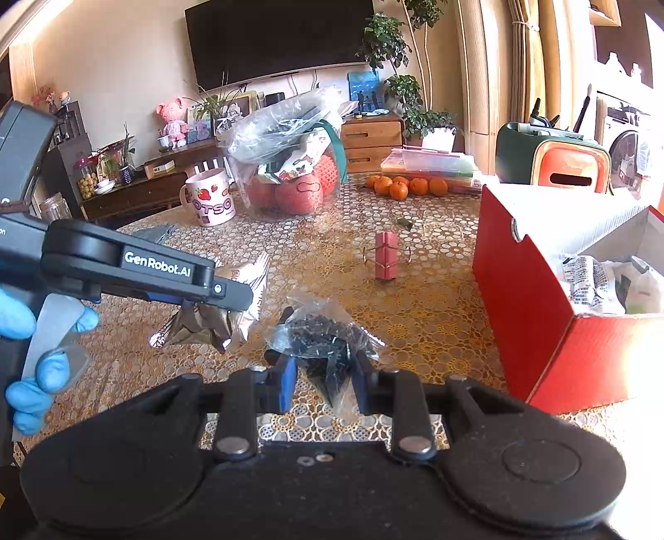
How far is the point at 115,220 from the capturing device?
6.731 ft

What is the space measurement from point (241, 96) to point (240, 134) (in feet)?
5.540

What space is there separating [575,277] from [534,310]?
96 millimetres

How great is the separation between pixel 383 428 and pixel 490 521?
0.619ft

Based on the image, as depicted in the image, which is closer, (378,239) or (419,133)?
(378,239)

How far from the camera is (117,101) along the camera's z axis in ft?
5.638

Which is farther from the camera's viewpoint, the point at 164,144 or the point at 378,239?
the point at 164,144

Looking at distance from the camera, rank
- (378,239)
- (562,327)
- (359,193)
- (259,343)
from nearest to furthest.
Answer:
(562,327) → (259,343) → (378,239) → (359,193)

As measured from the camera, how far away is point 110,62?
1.503 meters

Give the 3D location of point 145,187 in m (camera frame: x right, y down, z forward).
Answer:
(-1.269, -0.680, 1.837)

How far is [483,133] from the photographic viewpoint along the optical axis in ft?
4.663

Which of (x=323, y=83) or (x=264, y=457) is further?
(x=323, y=83)

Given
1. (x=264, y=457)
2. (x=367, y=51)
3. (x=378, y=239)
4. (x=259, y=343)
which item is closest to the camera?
(x=264, y=457)

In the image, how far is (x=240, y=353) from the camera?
289 mm

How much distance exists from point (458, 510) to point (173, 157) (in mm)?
2256

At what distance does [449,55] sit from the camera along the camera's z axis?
4.417 feet

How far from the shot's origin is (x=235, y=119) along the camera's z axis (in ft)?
5.931

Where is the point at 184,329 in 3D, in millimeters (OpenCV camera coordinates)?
(-96, 31, 194)

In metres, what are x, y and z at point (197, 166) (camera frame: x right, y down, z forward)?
(-0.862, -0.790, 1.853)

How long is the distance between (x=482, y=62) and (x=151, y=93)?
2.204 metres

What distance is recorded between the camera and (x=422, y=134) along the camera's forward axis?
4.861ft

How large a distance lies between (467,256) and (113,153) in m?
2.573

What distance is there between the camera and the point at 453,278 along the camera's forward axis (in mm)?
340
